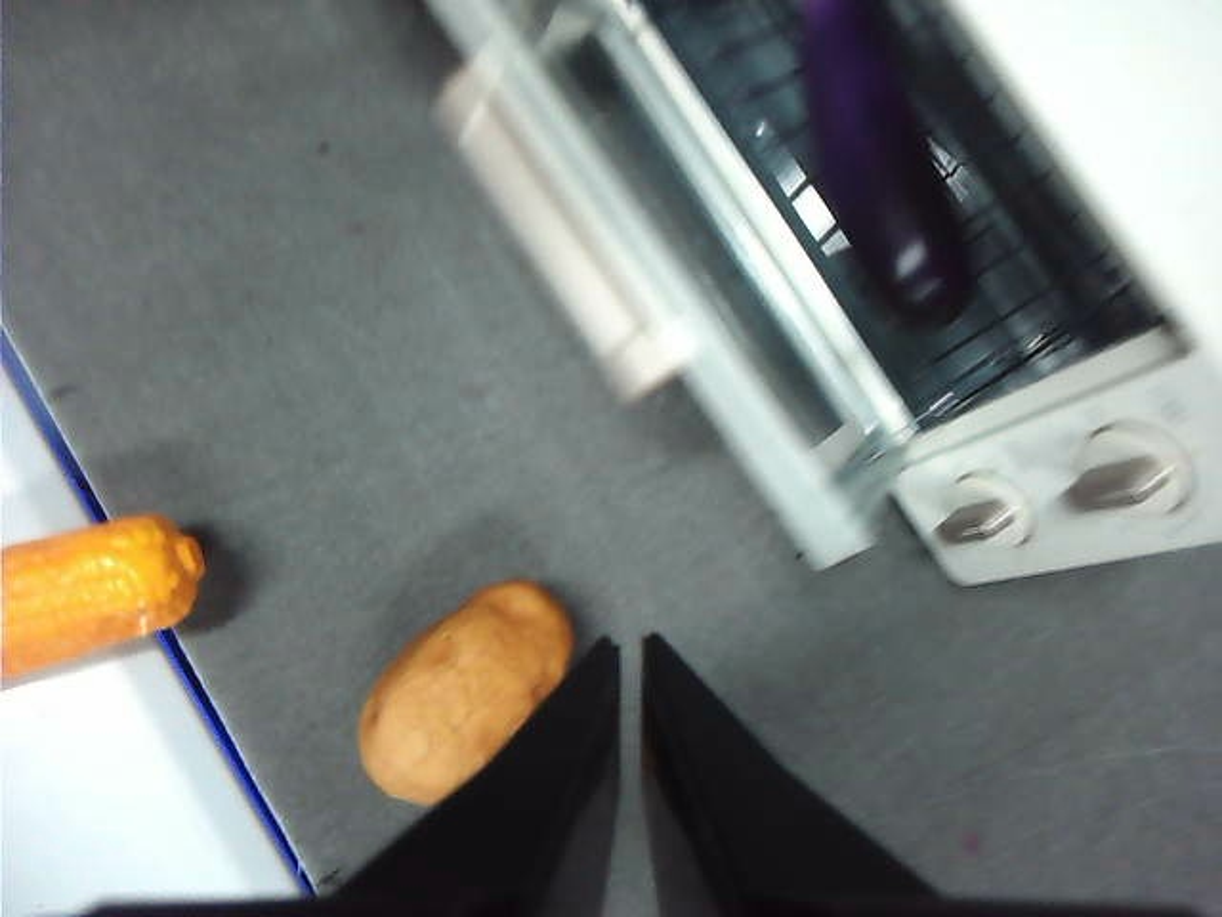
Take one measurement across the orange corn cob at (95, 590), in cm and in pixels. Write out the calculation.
Physical size ≈ 4.3 cm
Edge pixels: (80, 527), (110, 651)
Apparent size = √((110 − 80)² + (651 − 527)²) = 128 px
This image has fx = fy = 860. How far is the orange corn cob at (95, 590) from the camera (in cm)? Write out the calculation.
Distance = focal length × physical size / apparent size = 860 × 4.3 / 128 = 28.9 cm
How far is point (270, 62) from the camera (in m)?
0.412
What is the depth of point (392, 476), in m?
0.377
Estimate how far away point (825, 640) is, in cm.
42.2
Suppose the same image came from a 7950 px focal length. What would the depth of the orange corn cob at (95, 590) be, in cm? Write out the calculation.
Distance = focal length × physical size / apparent size = 7950 × 4.3 / 128 = 267.1 cm
